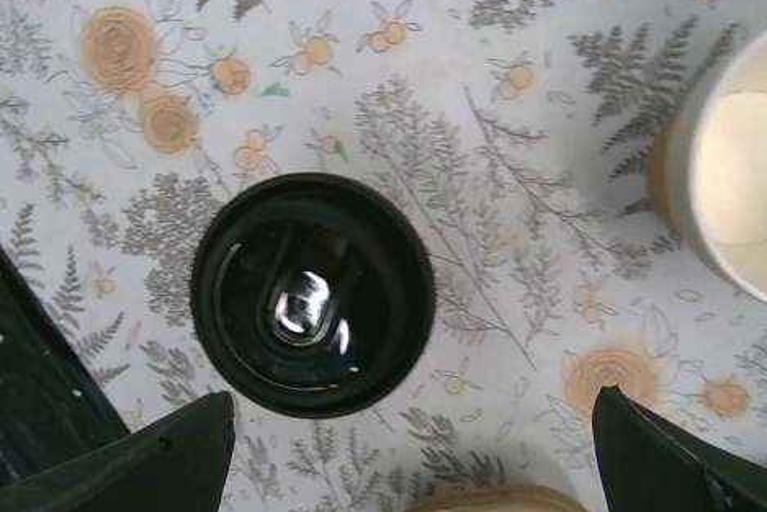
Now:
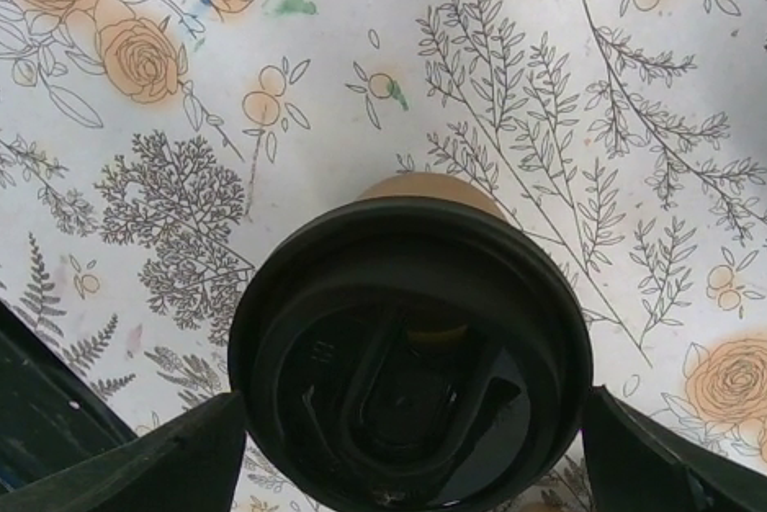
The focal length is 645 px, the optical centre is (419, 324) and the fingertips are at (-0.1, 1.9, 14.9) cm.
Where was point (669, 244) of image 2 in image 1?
[540, 267]
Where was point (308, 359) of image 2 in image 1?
[241, 269]
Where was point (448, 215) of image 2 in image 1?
[358, 192]
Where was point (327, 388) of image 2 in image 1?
[250, 285]
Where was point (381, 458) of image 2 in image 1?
[281, 341]
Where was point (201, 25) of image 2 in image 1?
[212, 101]
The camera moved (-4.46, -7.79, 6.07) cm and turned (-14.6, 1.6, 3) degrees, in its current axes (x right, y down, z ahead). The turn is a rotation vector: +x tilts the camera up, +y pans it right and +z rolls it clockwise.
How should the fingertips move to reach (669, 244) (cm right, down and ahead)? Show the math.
Match in image 1: (540, 267)
Lens distortion: small
Without the rotation = (540, 267) rotated by (14.6, -1.6, -3) degrees = (520, 88)
Shift in y = 88 − 244 = -156 px
Pixels from centre = 88 − 324 = -236 px
Depth = (focal length × move down − pixels from centre × move ahead) ÷ shift = (645 × (-7.79) − (-236) × 6.07) ÷ (-156) = (-5024.55 − (-1432.52)) ÷ (-156) = -3592.03 ÷ (-156) = 23.0 cm
Right of the camera = (x − centre x) × depth ÷ focal length = (669 − 419) × 23.0 ÷ 645 = 8.9 cm
Down from the camera = (y − centre y) × depth ÷ focal length = (244 − 324) × 23.0 ÷ 645 = -2.9 cm
Offset = (right, down, depth) − fingertips = (8.9, -2.9, 23.0) − (-0.1, 1.9, 14.9) = (9.0, -4.8, 8.1) cm
Between the fingers? no
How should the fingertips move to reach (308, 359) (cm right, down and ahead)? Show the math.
Match in image 1: (241, 269)
Lens distortion: small
Without the rotation = (241, 269) rotated by (14.6, -1.6, -3) degrees = (204, 106)
Shift in y = 106 − 359 = -253 px
Pixels from centre = 106 − 324 = -218 px
Depth = (focal length × move down − pixels from centre × move ahead) ÷ shift = (645 × (-7.79) − (-218) × 6.07) ÷ (-253) = (-5024.55 − (-1323.26)) ÷ (-253) = -3701.29 ÷ (-253) = 14.6 cm
Right of the camera = (x − centre x) × depth ÷ focal length = (308 − 419) × 14.6 ÷ 645 = -2.5 cm
Down from the camera = (y − centre y) × depth ÷ focal length = (359 − 324) × 14.6 ÷ 645 = 0.8 cm
Offset = (right, down, depth) − fingertips = (-2.5, 0.8, 14.6) − (-0.1, 1.9, 14.9) = (-2.4, -1.1, -0.3) cm
Between the fingers? maybe
